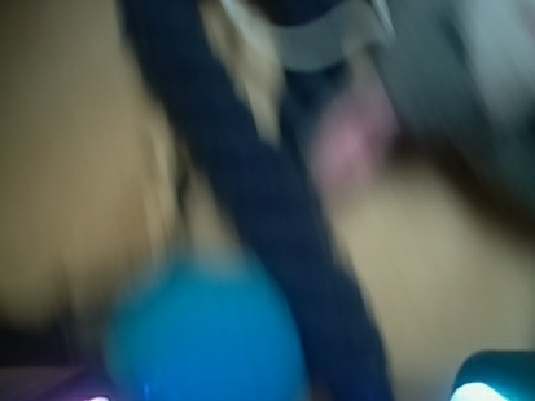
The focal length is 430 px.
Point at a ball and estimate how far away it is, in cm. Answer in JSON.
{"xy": [205, 346], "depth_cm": 7.6}
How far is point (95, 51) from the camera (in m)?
0.111
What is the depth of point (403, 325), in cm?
11.3
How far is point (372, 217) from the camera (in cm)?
11.4
